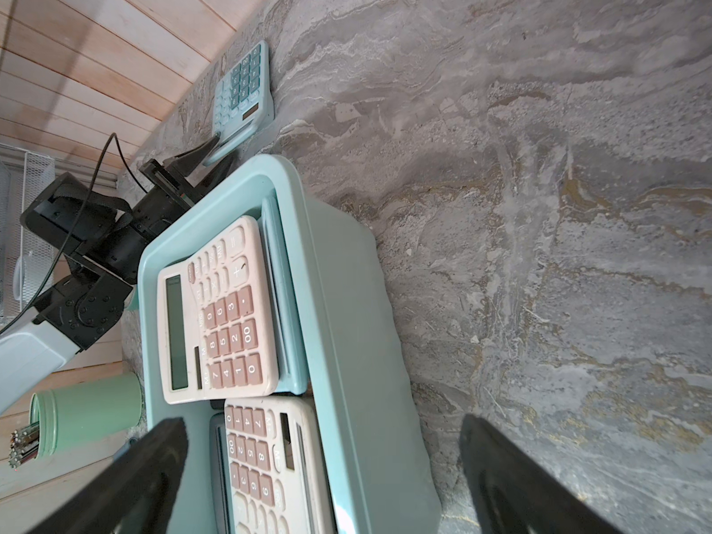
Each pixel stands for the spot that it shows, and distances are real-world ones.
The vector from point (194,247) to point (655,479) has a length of 36.6 centimetres.
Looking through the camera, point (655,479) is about 20.0 centimetres away.
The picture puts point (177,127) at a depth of 54.3 centimetres.
